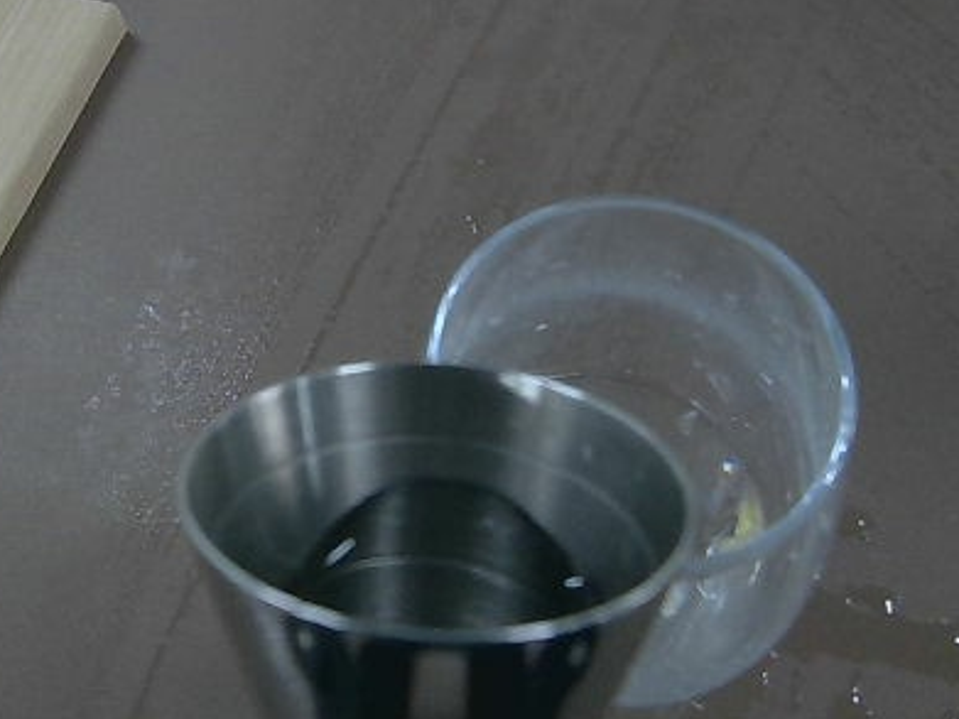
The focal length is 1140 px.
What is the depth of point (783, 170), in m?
0.405
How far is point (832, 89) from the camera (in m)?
0.419
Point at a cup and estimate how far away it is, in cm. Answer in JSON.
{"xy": [440, 548], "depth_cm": 18.3}
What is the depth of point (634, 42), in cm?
44.2
